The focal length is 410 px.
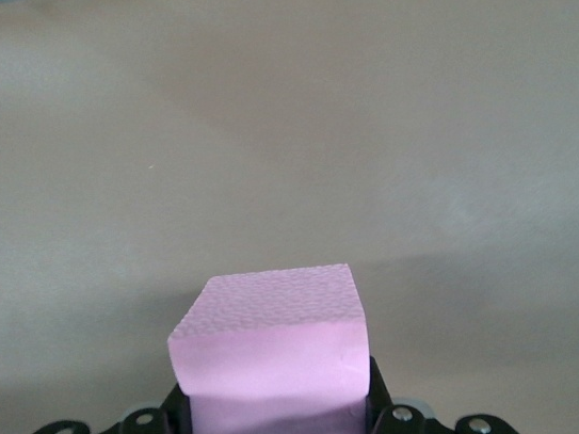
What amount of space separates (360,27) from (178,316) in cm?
25.1

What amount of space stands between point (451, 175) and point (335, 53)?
0.406ft

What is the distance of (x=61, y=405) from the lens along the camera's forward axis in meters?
0.303

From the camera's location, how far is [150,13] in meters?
0.324

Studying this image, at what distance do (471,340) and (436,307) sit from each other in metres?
0.033

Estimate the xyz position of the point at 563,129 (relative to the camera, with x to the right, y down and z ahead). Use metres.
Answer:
(0.195, -0.062, 0.282)

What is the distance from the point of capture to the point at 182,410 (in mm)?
123

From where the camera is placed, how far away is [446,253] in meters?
0.283

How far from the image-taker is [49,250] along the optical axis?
0.316 metres

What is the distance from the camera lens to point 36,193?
321mm

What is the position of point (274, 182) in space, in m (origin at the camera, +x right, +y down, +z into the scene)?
(-0.010, -0.025, 0.302)

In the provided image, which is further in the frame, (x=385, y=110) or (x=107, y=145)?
(x=107, y=145)

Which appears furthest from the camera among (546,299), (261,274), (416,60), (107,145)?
(107,145)

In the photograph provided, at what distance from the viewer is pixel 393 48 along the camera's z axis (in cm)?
30.1

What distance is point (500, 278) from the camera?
278 mm

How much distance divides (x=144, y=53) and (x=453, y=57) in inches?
9.15

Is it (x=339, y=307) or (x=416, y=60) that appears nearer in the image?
(x=339, y=307)

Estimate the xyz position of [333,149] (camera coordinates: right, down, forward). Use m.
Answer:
(0.032, -0.049, 0.299)

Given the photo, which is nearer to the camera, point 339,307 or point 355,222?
point 339,307

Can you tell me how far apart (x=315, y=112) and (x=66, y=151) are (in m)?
0.191

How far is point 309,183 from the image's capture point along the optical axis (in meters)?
0.299

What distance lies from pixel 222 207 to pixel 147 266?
69 mm

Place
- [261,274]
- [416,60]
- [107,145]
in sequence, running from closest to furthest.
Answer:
[261,274] < [416,60] < [107,145]
